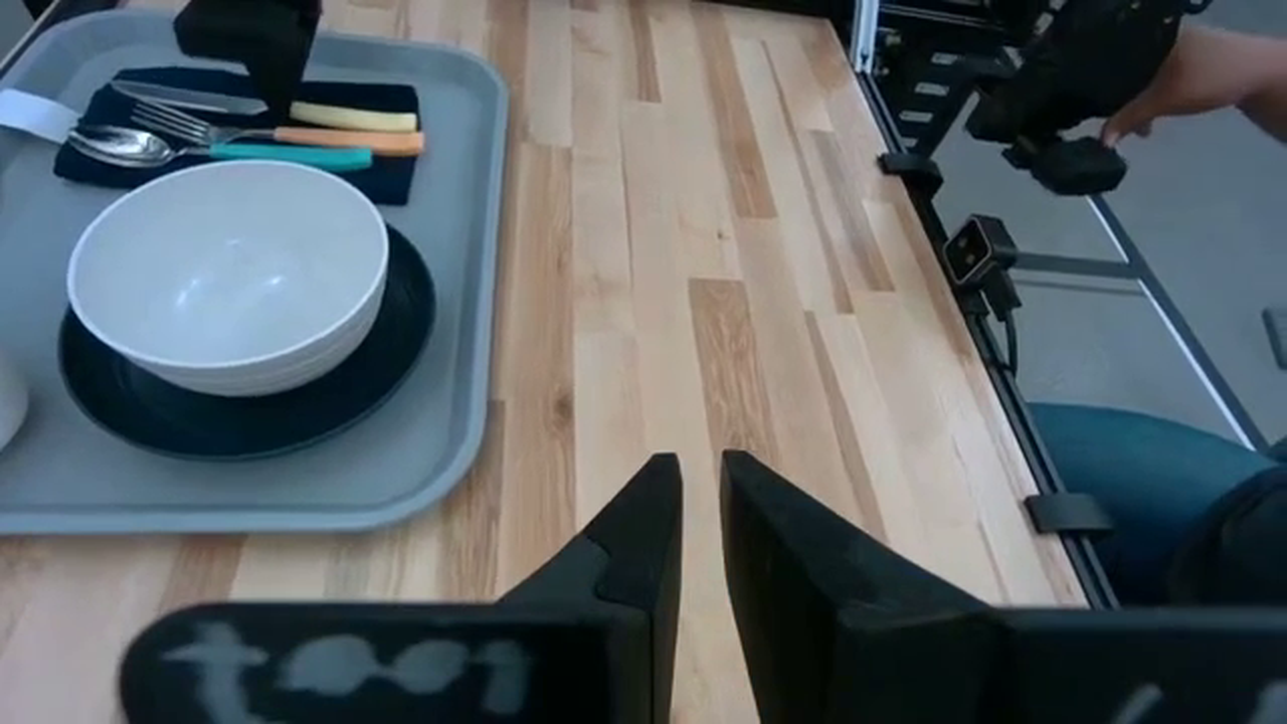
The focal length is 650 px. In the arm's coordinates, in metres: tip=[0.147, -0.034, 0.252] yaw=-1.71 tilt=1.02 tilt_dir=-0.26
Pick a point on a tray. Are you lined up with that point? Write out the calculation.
Tray: pixel (467, 302)
Going straight down, the gripper lands: below the image
Error right in the image ~ -0.089 m
Error up in the image ~ 0.258 m
Image right, in the arm's axes = (cos(yaw), sin(yaw)) = (cos(-1.71), sin(-1.71)) = (-0.139, -0.990)
Image up, in the arm's axes = (-sin(yaw), cos(yaw)) = (0.990, -0.139)
Move = error right * image right + error up * image up = -0.089 * (-0.139, -0.990) + 0.258 * (0.990, -0.139) = (0.268, 0.052) m
Goal = tip + move = (0.147, -0.034) + (0.268, 0.052) = (0.415, 0.018) m
Length of the move = sqrt(0.268**2 + 0.052**2) = 0.273 m
Lined up (within 0.02 m)? 0.273 >= 0.02, so no
